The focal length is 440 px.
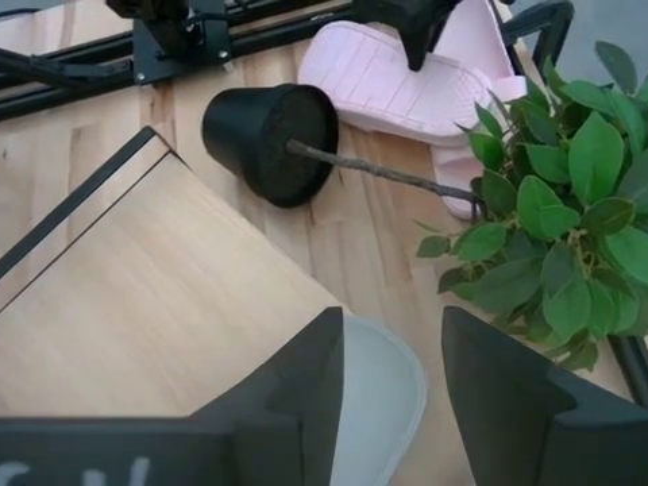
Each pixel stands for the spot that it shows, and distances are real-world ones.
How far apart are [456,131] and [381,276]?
154 millimetres

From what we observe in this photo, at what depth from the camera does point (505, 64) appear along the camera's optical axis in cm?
43.1

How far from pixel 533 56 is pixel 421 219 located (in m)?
0.26

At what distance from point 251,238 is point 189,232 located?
4.7 cm

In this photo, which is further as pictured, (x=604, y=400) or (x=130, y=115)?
(x=130, y=115)

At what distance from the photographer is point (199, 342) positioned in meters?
0.29

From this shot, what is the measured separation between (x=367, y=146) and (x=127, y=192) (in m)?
0.25

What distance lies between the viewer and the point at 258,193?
16.95 inches

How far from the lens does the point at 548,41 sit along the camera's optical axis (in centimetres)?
48.7

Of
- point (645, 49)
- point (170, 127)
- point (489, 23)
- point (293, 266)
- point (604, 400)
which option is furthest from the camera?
point (645, 49)

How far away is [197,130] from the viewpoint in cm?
54.5

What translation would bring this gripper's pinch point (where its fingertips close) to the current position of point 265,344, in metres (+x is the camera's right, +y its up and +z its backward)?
(-0.055, -0.045, -0.170)

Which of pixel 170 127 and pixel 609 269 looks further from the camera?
pixel 170 127

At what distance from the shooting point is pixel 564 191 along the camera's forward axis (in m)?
0.23

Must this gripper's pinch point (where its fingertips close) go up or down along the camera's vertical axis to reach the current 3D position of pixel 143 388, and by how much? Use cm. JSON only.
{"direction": "down", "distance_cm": 7.3}

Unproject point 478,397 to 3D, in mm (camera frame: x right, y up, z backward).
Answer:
(29, -29, -81)

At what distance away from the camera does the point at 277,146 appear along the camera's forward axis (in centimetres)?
41.9

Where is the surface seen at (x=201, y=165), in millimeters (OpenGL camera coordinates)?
(-142, 91, -525)

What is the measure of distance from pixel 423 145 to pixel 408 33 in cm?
13.8

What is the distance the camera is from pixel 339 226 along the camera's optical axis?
461mm

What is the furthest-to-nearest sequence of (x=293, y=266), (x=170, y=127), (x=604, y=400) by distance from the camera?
1. (x=170, y=127)
2. (x=293, y=266)
3. (x=604, y=400)

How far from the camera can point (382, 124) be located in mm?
433

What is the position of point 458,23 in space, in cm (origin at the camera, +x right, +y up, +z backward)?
(14.4, 23.4, -45.7)

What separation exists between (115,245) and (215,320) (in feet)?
0.33

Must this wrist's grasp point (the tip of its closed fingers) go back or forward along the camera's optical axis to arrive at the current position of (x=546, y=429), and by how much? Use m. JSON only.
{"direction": "back", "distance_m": 0.049}

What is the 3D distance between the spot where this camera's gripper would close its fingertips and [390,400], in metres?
0.14

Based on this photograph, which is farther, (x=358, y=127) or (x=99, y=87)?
(x=99, y=87)
